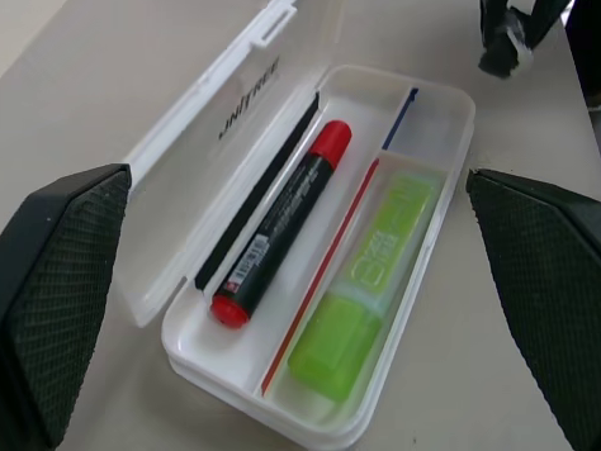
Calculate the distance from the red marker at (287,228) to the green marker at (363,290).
4 centimeters
